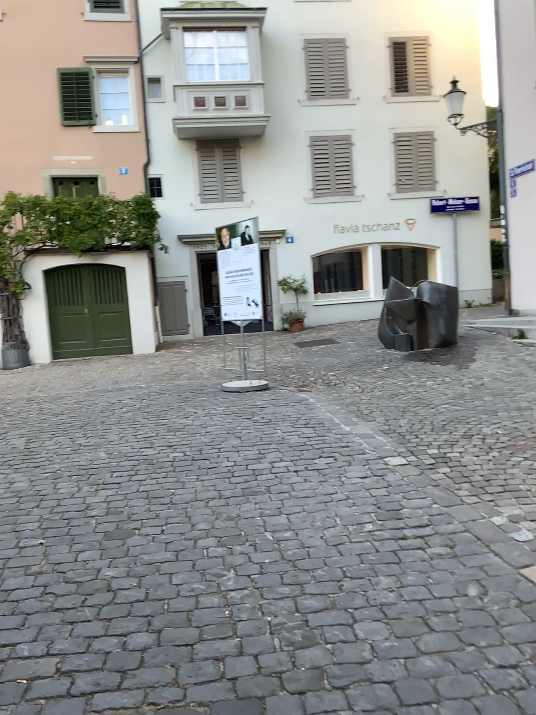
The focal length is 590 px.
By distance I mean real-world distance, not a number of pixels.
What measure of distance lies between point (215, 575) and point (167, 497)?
3.94 ft

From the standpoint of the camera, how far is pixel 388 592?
2588mm

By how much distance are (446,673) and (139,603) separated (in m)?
1.30

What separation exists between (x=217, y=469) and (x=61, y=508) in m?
1.17

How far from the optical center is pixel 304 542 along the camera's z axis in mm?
3148

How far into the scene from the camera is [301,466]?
4.45 meters

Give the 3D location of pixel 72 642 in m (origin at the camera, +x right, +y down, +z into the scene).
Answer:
(-0.76, 1.15, 2.33)

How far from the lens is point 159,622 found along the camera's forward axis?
2436mm

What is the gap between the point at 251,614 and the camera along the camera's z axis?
246 cm

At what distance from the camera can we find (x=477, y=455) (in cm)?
436

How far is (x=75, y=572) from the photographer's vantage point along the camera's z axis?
9.60ft

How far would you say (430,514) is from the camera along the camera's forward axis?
11.2 feet

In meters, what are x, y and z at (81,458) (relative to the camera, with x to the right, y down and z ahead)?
(-1.53, 0.89, 4.89)

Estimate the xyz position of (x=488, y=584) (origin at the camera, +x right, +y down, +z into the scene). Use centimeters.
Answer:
(98, 104, 262)

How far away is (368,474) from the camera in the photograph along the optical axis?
417 cm

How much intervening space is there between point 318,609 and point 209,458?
2395 millimetres
